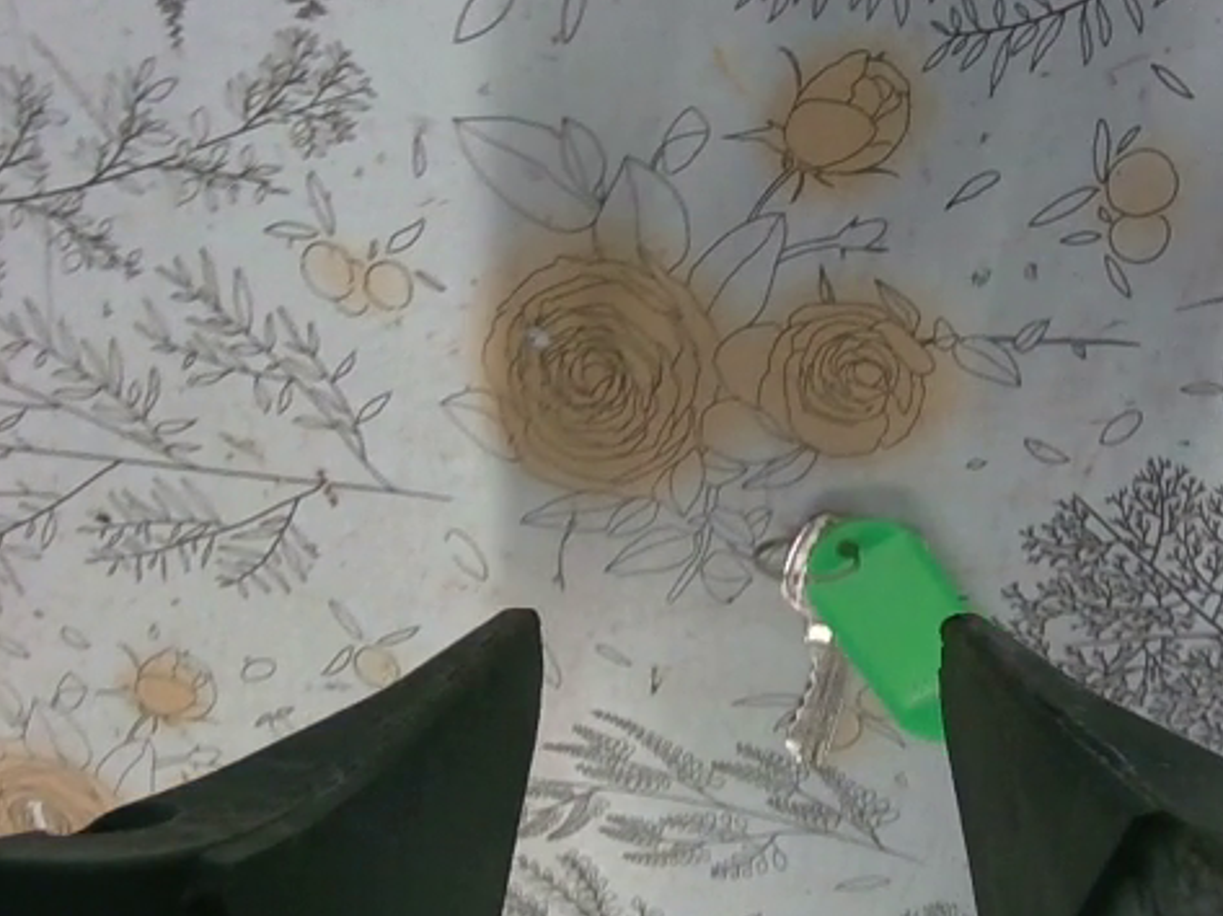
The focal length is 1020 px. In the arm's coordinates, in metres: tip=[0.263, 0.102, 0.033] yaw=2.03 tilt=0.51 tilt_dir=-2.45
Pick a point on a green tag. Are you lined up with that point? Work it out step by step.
Green tag: pixel (885, 599)
Spot straight below the gripper: (763, 555)
Gap right in the picture ≈ 0.021 m
Gap up in the picture ≈ -0.006 m
Picture right, in the arm's axes = (cos(yaw), sin(yaw)) = (cos(2.03), sin(2.03)) = (-0.443, 0.896)
Picture up, in the arm's axes = (-sin(yaw), cos(yaw)) = (-0.896, -0.443)
Move = gap right · picture right + gap up · picture up = 0.021 · (-0.443, 0.896) + (-0.006) · (-0.896, -0.443) = (-0.004, 0.021) m
Target = tip + move = (0.263, 0.102) + (-0.004, 0.021) = (0.259, 0.123) m
Length of the move = √((-0.004)² + 0.021²) = 0.021 m
Lined up (within 0.02 m)? 0.021 ≥ 0.02, so no
